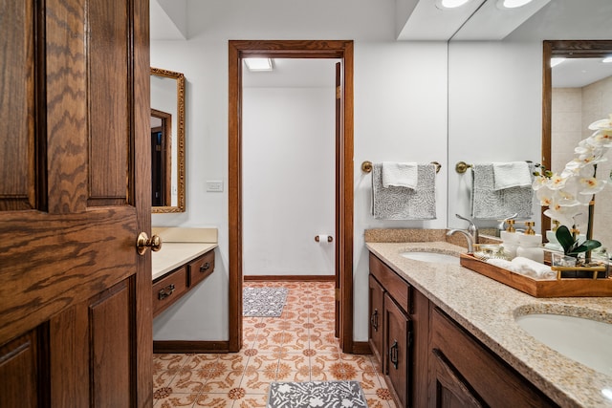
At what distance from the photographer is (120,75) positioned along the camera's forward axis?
73 cm

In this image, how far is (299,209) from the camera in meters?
3.52

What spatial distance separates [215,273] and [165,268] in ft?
2.18

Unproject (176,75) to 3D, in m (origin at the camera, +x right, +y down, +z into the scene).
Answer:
(-0.87, -0.86, 1.90)

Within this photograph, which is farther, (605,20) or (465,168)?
(465,168)

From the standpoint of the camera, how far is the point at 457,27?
5.73ft

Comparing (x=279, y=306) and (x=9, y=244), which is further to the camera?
(x=279, y=306)

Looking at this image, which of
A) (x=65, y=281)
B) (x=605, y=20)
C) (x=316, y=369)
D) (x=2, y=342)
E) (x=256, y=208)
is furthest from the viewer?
(x=256, y=208)

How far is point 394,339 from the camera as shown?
139 cm

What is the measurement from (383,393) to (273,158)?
8.72ft

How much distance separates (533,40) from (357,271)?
60.0 inches

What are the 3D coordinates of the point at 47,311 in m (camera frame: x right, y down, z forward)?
(-0.44, 0.18, 0.49)

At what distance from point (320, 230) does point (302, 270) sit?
0.55 meters

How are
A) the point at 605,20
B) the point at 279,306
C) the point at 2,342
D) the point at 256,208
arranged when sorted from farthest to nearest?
1. the point at 256,208
2. the point at 279,306
3. the point at 605,20
4. the point at 2,342

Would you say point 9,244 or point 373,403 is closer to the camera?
point 9,244

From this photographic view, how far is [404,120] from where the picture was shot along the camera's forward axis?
1.93m

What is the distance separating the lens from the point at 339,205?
2104 mm

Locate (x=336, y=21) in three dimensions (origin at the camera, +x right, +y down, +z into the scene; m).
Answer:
(0.20, -1.23, 1.90)

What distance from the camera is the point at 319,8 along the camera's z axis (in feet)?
6.23

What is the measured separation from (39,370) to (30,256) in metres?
0.20

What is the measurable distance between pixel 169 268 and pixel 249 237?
2198 mm

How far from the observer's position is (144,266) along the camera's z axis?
85cm

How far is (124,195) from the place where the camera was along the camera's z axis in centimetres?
75
